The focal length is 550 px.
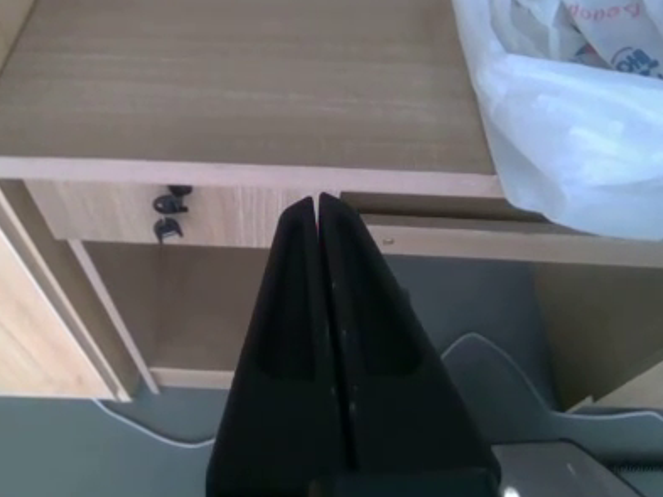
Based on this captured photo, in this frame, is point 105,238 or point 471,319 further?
point 471,319

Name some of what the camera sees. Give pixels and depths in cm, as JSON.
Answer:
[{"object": "translucent white plastic shopping bag", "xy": [599, 112], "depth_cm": 40.5}]

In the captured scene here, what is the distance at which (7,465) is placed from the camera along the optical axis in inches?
38.17

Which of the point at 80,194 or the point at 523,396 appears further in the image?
the point at 523,396

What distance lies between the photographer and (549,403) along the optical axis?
1151 mm

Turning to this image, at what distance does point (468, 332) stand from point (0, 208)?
945 mm

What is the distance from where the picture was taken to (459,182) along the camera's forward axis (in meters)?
0.49

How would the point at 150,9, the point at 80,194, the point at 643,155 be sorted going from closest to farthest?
the point at 643,155
the point at 80,194
the point at 150,9

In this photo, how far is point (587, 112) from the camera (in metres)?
0.41

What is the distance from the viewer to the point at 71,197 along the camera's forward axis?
1.668 feet

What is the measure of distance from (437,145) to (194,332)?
2.191 ft

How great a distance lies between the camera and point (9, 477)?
0.96 m

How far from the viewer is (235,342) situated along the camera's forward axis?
1014mm

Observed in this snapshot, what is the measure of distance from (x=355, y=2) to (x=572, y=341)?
791 millimetres

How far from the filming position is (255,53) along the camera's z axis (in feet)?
1.78

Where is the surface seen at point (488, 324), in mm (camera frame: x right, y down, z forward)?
(322, 160, 1221)

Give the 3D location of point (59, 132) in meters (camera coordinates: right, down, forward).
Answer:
(-0.237, -0.101, 0.459)

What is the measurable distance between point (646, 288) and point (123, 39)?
0.82 meters
